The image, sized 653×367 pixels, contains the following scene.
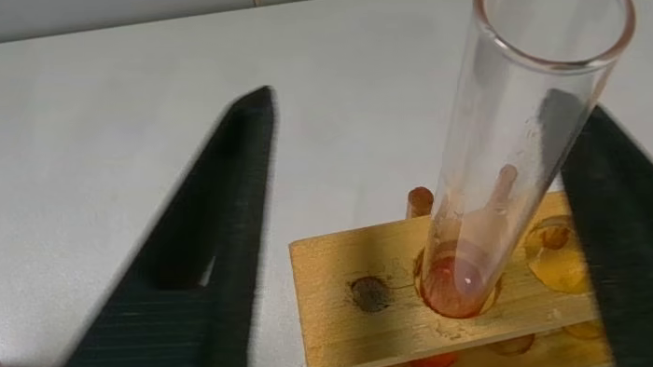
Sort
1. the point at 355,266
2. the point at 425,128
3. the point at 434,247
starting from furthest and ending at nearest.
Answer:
the point at 425,128 > the point at 355,266 > the point at 434,247

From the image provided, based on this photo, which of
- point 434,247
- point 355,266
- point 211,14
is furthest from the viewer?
point 211,14

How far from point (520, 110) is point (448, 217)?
0.039 meters

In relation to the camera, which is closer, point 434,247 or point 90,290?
point 434,247

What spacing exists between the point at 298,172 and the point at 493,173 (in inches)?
7.43

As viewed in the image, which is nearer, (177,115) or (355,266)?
(355,266)

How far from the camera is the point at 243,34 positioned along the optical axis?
0.328 metres

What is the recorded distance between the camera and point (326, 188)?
0.276 m

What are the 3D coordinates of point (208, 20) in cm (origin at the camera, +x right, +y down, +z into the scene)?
(-6.6, -9.2, 33.6)

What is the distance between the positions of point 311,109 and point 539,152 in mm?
216

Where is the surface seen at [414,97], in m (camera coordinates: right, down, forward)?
(0.045, -0.044, 0.299)

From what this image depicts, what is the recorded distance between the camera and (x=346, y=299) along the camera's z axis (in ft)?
0.510

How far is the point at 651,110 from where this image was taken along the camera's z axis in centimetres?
28.8

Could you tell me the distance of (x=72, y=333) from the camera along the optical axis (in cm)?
24.9

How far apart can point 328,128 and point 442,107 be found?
5.8 centimetres

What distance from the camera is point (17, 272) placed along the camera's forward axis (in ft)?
0.866

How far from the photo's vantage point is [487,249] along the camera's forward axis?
0.393 feet

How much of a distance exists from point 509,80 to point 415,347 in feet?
0.292

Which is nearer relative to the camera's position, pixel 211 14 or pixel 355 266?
pixel 355 266

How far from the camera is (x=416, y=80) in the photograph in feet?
0.999

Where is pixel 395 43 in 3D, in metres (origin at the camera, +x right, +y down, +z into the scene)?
(0.038, -0.076, 0.318)

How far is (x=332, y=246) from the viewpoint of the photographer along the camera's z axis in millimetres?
162

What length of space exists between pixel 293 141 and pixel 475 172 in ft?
0.643
